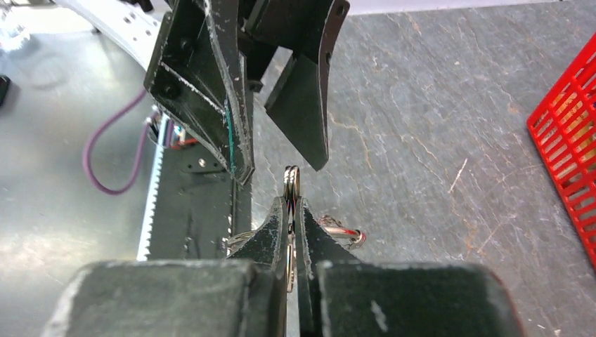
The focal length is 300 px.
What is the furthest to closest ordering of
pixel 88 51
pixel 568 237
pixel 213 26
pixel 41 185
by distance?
pixel 88 51, pixel 41 185, pixel 568 237, pixel 213 26

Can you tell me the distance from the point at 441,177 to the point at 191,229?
37.5 centimetres

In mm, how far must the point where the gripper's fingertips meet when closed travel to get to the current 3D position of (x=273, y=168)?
324

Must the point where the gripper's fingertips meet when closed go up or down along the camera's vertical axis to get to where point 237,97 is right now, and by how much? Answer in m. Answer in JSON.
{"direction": "up", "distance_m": 0.055}

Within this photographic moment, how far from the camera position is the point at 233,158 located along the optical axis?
0.538 ft

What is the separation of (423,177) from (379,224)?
0.334 feet

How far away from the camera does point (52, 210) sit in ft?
1.482

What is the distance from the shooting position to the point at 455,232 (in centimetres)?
41.7

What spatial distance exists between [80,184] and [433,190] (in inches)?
21.30

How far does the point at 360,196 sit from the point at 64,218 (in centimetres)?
44.1

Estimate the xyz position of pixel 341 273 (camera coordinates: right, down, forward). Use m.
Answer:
(0.005, 0.012, 0.034)

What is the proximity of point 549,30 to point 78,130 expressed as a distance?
2.919 feet

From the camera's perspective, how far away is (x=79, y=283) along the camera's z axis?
0.033m

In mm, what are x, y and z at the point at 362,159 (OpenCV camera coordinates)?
(102, -16, 473)

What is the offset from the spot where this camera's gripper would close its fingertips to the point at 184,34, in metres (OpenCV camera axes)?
(-0.059, -0.091, 0.015)

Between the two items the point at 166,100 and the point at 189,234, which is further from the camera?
the point at 189,234

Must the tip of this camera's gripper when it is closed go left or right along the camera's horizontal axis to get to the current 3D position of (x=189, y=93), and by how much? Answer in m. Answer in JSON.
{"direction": "left", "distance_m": 0.061}

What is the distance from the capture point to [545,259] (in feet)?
1.303

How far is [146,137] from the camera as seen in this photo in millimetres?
503

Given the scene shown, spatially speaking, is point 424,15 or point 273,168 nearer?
point 273,168

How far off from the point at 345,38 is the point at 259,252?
589mm

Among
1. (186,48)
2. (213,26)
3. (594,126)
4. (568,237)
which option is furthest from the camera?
(568,237)

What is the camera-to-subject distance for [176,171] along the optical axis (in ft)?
1.537

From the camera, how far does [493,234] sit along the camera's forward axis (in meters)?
0.414

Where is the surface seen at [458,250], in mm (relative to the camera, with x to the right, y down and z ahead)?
(218, 111, 406)

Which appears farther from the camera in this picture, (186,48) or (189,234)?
(189,234)

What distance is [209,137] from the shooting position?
17.3cm
